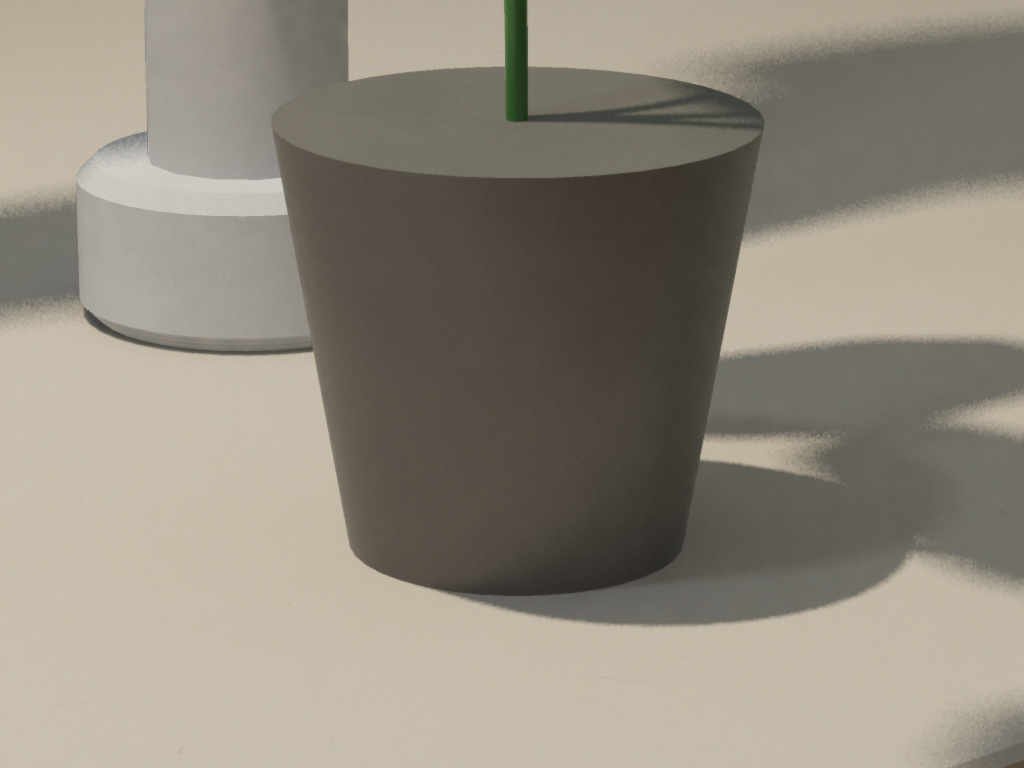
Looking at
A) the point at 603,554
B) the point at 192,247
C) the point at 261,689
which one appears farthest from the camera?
the point at 192,247

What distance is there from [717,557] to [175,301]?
0.173 m

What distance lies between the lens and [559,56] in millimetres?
1163

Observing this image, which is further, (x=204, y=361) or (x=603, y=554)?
(x=204, y=361)

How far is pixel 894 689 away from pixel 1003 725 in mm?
23

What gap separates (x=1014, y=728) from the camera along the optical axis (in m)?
0.665

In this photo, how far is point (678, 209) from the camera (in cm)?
70.4

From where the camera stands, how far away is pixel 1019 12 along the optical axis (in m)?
1.225

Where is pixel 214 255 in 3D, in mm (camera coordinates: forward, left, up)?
(865, 63, 27)

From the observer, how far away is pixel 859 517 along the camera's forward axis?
768mm

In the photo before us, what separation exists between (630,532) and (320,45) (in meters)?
0.189

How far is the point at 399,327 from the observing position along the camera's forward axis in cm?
70.9

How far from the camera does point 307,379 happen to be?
85.4cm

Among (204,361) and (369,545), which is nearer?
(369,545)

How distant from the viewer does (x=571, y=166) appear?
698mm

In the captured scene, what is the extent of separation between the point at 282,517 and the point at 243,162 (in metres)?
0.131

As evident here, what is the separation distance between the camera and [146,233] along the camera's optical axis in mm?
869

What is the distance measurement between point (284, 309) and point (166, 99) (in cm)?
5.3

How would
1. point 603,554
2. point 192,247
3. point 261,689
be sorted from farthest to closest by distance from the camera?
point 192,247 > point 603,554 > point 261,689

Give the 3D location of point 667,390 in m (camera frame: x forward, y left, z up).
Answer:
(0.720, -0.028, -0.001)

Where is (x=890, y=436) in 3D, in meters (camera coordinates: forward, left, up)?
(0.817, -0.076, -0.011)

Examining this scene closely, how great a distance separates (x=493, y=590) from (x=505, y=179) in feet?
0.263
